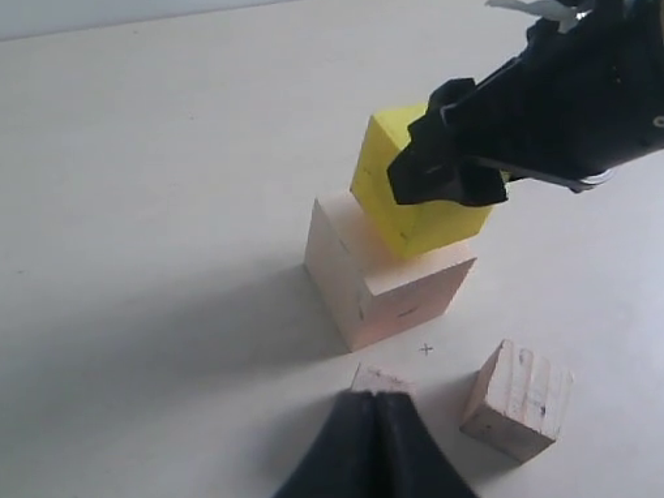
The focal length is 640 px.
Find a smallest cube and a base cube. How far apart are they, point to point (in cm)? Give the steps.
Smallest cube: at (519, 399), depth ≈ 39.4 cm
Base cube: at (380, 295), depth ≈ 38.3 cm
Difference in the image plane ≈ 10.7 cm
Depth difference = 39.4 − 38.3 = 1.1 cm
Distance = √(difference in the image plane² + depth difference²) = √(10.7² + 1.1²) = 10.8 cm
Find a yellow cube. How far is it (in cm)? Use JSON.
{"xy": [415, 230], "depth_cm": 35.3}
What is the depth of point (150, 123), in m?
0.521
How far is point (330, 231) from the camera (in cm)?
40.6
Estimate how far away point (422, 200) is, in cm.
32.7
